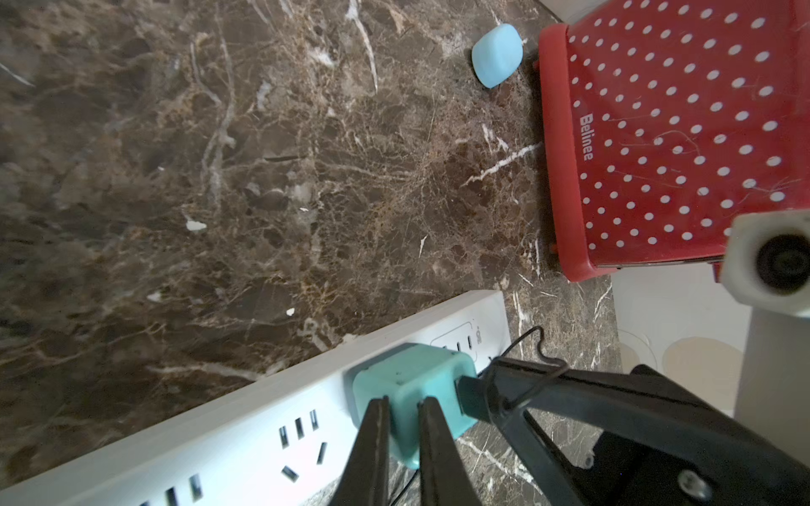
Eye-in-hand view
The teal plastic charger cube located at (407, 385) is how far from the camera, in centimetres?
The z-distance from the camera to the teal plastic charger cube located at (407, 385) is 10 cm.
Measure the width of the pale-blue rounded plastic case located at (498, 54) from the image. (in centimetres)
In reality, the pale-blue rounded plastic case located at (498, 54) is 5 cm wide.
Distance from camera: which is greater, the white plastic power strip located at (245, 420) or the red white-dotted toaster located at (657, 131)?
In this photo, of the white plastic power strip located at (245, 420) and the red white-dotted toaster located at (657, 131), the more distant one is the red white-dotted toaster.
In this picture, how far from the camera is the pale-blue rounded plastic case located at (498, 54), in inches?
The pale-blue rounded plastic case located at (498, 54) lies at roughly 10 in from the camera.
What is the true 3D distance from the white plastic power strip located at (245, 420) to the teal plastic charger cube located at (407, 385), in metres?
The teal plastic charger cube located at (407, 385) lies at a distance from the white plastic power strip located at (245, 420) of about 0.06 m.
